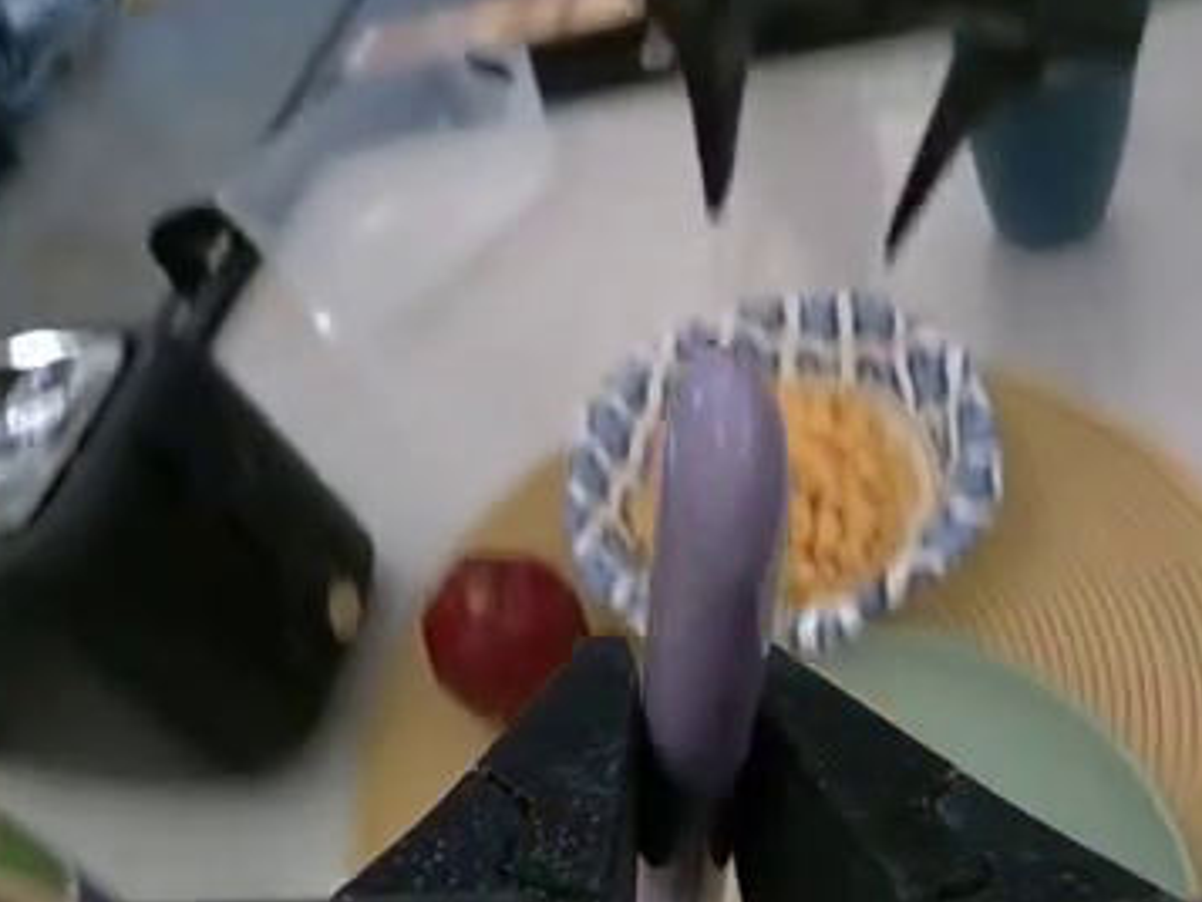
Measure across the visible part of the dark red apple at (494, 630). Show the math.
Actual span ≈ 5.9 cm
Edges: (449, 685), (548, 566)
Apparent span = √((548 - 449)² + (685 - 566)²) = 155 px
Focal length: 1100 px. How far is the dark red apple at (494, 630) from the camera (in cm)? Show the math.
Distance from the camera = focal length · actual span / apparent span = 1100 · 5.9 / 155 = 41.9 cm
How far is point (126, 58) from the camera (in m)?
3.41
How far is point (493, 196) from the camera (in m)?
0.71
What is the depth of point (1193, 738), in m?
0.38
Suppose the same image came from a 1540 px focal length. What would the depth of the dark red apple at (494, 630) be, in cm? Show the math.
Distance from the camera = focal length · actual span / apparent span = 1540 · 5.9 / 155 = 58.6 cm
